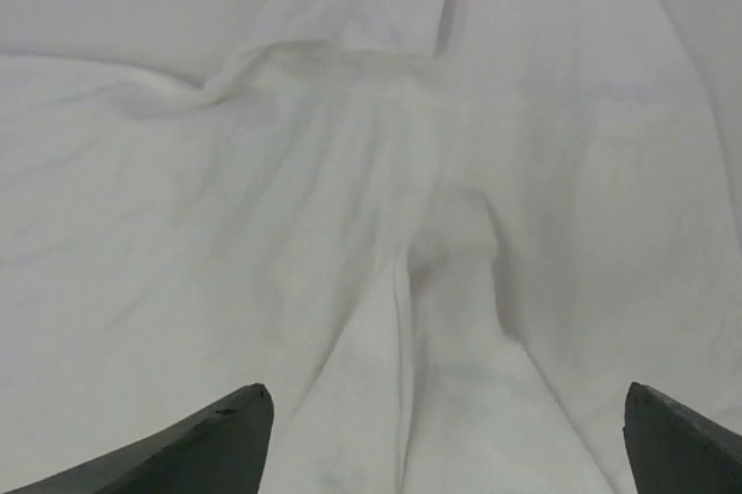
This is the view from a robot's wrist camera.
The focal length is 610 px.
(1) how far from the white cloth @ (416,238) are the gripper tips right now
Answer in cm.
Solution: 11.4 cm.
